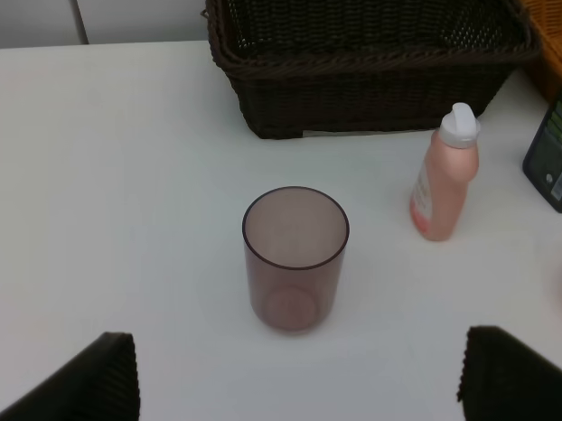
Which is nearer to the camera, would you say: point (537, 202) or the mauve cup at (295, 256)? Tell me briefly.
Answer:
The mauve cup at (295, 256), it seems.
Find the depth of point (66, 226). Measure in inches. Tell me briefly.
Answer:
Its depth is about 18.6 inches.
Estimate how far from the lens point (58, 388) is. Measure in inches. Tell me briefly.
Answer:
That's 3.6 inches.
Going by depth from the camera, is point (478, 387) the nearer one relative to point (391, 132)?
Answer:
Yes
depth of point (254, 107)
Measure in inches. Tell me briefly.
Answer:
That's 19.9 inches.
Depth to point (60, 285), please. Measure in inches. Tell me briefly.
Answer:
The camera is 17.1 inches from point (60, 285).
